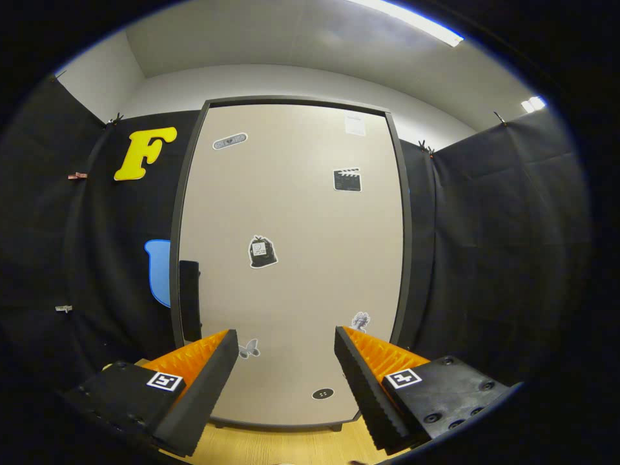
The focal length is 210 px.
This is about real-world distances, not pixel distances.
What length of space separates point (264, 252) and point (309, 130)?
265 millimetres

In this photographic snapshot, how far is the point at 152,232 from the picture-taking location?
67.2 cm

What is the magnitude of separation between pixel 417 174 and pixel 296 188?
1.055 m

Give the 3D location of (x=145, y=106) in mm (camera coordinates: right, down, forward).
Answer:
(-914, -877, 719)

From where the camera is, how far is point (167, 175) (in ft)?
2.340

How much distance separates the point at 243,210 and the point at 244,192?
1.42 inches

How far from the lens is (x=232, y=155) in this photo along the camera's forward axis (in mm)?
329

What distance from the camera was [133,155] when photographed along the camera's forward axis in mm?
668

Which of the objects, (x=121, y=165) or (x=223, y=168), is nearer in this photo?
(x=223, y=168)

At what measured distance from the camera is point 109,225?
608 mm

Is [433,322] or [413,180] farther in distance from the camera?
[413,180]

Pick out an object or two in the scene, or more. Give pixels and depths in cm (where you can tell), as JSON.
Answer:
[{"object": "dark vertical handle", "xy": [189, 300]}, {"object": "shoe cabinet", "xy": [291, 258], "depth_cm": 32.1}, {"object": "light wooden floor", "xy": [281, 445]}]

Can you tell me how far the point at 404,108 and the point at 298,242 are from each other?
65.49 inches

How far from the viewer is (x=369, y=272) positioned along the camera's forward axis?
334 mm

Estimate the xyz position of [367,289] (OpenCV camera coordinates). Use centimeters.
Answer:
(9.8, 10.7, 33.1)

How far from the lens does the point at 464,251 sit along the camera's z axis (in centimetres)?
81.1

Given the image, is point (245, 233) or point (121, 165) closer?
point (245, 233)

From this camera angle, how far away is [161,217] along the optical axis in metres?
0.689
